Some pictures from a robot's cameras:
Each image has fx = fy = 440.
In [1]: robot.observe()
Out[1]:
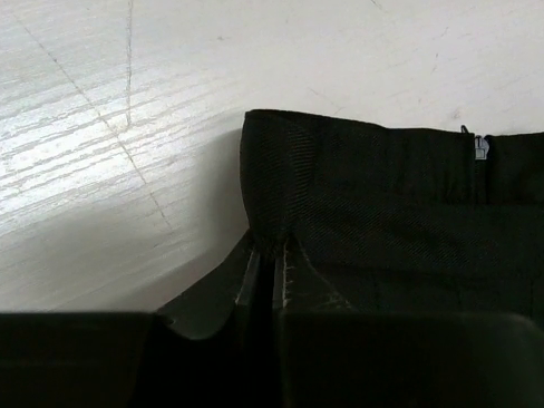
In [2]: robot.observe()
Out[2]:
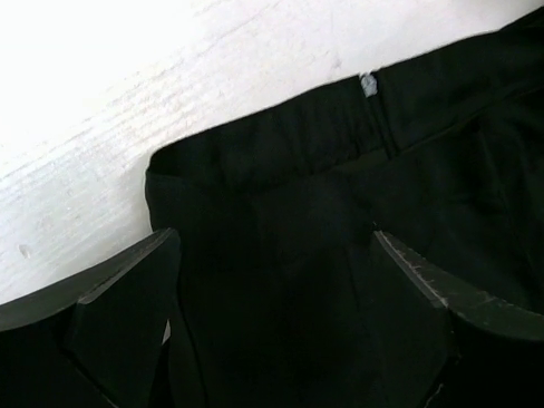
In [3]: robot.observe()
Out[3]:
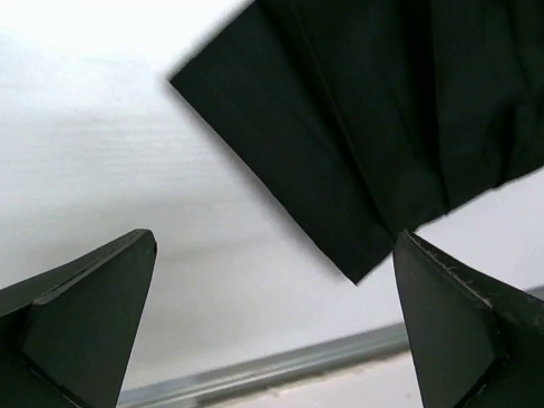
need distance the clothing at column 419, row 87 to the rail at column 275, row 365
Roughly 24.6 centimeters.

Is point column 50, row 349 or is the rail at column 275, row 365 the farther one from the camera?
The rail at column 275, row 365.

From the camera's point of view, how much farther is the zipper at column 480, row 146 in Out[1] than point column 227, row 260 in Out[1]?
Roughly 9.7 centimeters.

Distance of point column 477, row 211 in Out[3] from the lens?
Roughly 38.8 centimeters.

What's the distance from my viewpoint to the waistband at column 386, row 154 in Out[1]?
Roughly 18.6 centimeters.

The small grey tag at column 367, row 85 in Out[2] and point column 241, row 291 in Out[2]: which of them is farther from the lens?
The small grey tag at column 367, row 85 in Out[2].

